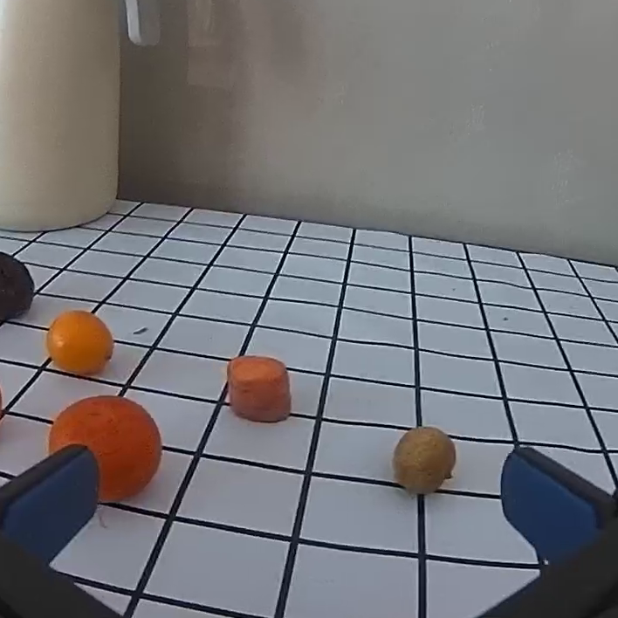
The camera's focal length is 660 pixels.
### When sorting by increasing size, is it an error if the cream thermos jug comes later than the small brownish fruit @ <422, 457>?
no

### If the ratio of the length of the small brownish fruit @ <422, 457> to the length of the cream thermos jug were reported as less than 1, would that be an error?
no

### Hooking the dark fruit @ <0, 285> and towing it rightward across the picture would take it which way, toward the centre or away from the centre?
toward the centre

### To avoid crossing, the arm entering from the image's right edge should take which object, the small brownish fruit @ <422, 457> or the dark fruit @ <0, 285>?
the small brownish fruit

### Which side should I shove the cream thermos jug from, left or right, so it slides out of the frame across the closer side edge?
right

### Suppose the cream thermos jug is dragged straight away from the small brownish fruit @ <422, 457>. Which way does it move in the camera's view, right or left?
left

